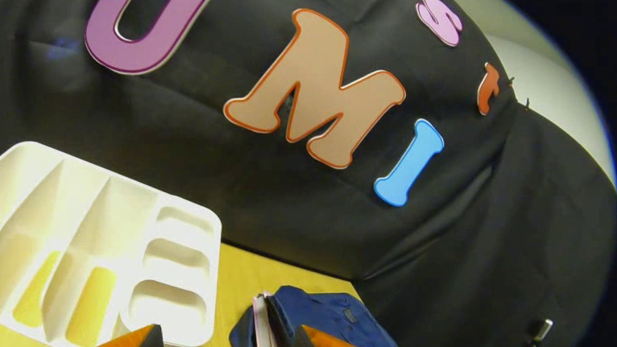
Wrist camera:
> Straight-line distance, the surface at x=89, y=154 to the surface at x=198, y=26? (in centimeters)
28.2
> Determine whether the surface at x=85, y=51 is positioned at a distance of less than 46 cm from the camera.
yes
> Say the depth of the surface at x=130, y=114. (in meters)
0.310
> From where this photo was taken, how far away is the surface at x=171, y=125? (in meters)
0.349
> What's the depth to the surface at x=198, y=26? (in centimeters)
27.9
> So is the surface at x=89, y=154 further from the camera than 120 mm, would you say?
yes
